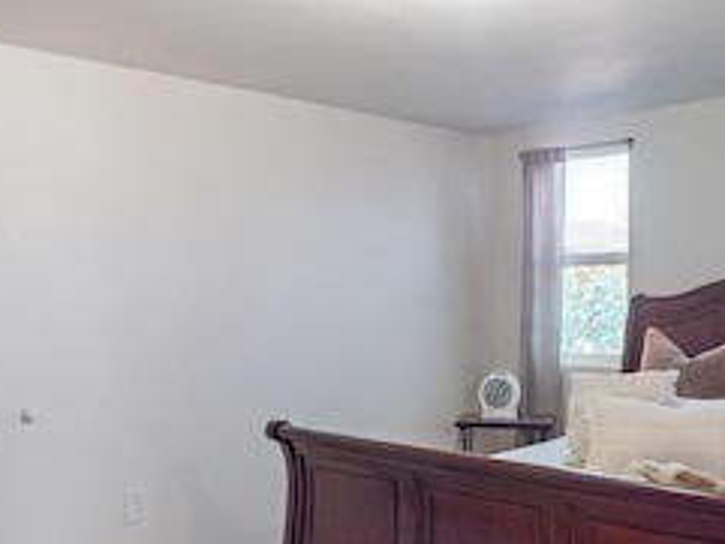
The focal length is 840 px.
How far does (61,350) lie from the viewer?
3.69m

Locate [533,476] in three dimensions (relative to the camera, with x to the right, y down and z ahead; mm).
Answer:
(440, 520, 2093)

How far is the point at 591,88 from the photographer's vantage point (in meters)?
3.90

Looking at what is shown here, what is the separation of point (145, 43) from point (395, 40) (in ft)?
3.06

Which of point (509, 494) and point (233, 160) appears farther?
point (233, 160)

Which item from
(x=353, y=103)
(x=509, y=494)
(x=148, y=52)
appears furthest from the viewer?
(x=353, y=103)

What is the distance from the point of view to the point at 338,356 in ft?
14.7

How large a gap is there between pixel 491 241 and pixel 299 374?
1.53m

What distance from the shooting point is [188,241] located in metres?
4.01

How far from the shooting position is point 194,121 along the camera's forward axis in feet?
13.3

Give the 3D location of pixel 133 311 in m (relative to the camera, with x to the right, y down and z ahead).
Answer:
(-0.89, 0.16, 3.87)

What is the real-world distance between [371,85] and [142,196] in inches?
43.3

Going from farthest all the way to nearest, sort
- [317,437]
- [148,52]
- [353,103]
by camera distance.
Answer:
[353,103] > [148,52] > [317,437]

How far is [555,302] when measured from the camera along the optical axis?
468 cm

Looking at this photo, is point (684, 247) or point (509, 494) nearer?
point (509, 494)

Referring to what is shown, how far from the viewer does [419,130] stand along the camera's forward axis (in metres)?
4.88

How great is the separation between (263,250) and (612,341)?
6.22ft

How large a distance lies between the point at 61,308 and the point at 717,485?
2.63m

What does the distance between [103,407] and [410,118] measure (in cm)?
213

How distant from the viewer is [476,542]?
227cm

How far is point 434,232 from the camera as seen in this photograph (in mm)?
4926

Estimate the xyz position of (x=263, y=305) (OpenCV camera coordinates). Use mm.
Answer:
(-419, 158, 4230)

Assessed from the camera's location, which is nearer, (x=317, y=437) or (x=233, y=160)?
(x=317, y=437)
